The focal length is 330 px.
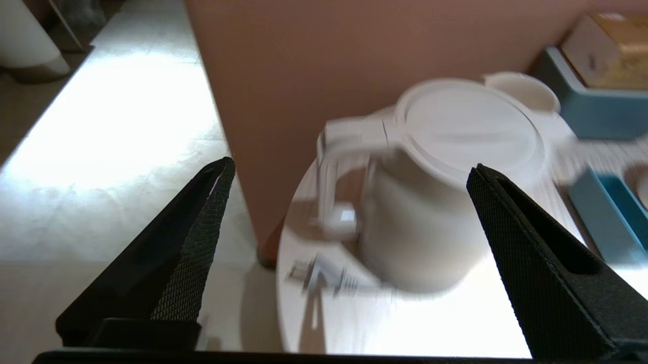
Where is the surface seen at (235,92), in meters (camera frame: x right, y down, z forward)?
(-0.163, -0.164, 0.592)

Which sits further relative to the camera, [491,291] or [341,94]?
[341,94]

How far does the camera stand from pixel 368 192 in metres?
0.32

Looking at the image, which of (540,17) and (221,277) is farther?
(221,277)

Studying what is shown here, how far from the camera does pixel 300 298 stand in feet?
1.18

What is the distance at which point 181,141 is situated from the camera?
147.4 cm

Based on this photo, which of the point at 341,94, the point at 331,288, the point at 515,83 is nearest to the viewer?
the point at 331,288

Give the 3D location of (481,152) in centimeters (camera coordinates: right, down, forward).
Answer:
(11.5, -2.3, 24.5)

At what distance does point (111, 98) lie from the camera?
162.6 cm

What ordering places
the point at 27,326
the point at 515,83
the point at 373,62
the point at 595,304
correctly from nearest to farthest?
the point at 595,304 → the point at 515,83 → the point at 373,62 → the point at 27,326

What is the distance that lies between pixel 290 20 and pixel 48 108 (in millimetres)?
1687

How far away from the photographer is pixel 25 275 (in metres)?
1.12

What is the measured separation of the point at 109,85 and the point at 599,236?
6.614ft

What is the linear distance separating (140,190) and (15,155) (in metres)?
0.62

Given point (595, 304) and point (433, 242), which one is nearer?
point (595, 304)

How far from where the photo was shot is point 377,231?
1.050 ft

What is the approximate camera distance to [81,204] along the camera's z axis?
1275 mm

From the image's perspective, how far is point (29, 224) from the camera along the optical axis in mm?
1227

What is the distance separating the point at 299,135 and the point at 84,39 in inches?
77.28

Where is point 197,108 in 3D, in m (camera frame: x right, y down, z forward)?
(-0.626, -0.365, 1.602)

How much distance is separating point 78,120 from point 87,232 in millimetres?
643

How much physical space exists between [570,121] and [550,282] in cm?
51.5

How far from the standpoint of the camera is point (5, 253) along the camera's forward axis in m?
1.17
